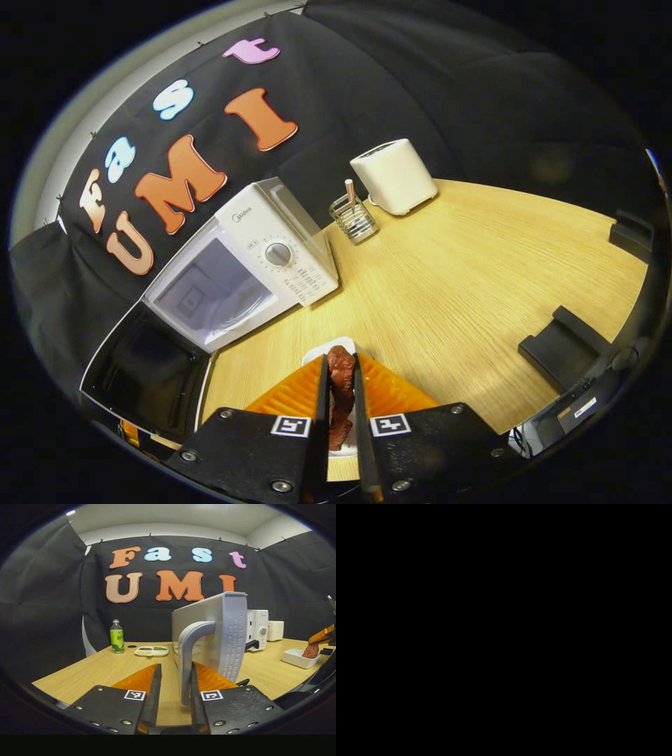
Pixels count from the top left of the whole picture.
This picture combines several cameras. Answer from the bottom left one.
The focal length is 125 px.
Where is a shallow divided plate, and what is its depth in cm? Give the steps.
Location: (151, 651)
Opposite edges: (135, 651), (169, 651)
Span in pixels = 169 - 135 = 34 px
Physical span: about 17.3 cm
Distance = focal length * physical span / span in pixels = 125 * 17.3 / 34 = 63.6 cm
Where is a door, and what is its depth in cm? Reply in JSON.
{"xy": [216, 630], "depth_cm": 12.6}
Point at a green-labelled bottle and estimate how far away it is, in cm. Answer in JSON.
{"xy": [116, 636], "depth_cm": 55.0}
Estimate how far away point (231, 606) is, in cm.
11.4
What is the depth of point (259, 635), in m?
0.456
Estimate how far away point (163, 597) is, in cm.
92.9
